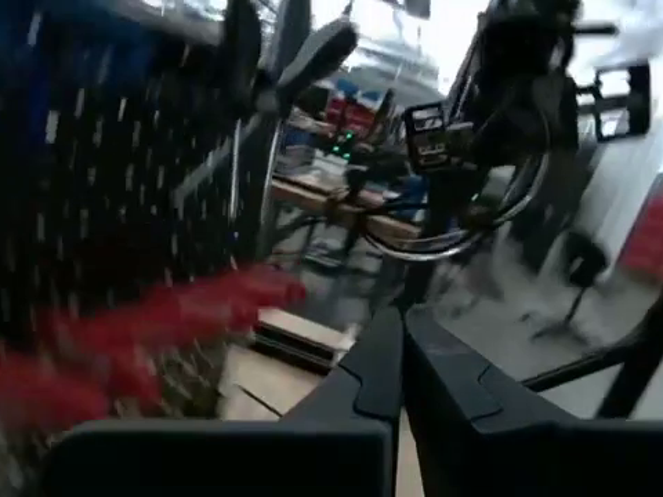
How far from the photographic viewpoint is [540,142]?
299mm

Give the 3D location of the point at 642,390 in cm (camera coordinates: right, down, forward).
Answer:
(47.3, 21.5, 63.9)

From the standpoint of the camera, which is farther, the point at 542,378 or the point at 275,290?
the point at 542,378

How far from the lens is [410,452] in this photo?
0.634 m

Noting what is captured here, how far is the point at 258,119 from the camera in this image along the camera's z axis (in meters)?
0.327

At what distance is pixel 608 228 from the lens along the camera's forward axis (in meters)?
3.869

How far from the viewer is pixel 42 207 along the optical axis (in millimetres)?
220

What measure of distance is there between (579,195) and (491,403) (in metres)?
4.538

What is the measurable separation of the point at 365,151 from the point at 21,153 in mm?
2044

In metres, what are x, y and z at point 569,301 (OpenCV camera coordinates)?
(2.158, 0.481, 3.885)

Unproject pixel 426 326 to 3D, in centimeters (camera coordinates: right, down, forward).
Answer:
(2.0, 1.6, 9.1)

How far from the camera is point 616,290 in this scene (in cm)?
382.8

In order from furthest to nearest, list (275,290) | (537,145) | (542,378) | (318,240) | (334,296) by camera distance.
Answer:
(318,240) > (334,296) > (542,378) > (275,290) > (537,145)

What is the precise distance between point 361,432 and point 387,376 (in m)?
0.036

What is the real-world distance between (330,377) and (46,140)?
0.203 metres

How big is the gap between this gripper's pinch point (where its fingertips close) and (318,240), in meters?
3.491

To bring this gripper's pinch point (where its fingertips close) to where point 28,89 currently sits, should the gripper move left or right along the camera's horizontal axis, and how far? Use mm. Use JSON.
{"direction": "left", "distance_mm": 144}

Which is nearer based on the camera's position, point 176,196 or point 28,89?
point 28,89

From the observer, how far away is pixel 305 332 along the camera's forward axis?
0.857 meters

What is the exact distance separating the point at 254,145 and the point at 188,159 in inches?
2.23

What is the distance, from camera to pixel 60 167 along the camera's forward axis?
0.222m

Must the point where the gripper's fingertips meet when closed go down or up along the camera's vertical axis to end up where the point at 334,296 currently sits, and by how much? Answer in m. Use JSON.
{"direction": "down", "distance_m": 0.308}

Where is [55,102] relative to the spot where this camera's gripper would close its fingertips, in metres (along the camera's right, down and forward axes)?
(-0.141, -0.085, 0.100)

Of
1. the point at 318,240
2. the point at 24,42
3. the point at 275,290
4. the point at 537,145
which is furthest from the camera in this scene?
the point at 318,240

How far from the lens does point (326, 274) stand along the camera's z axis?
3256mm

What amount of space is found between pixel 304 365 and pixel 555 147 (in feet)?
1.869
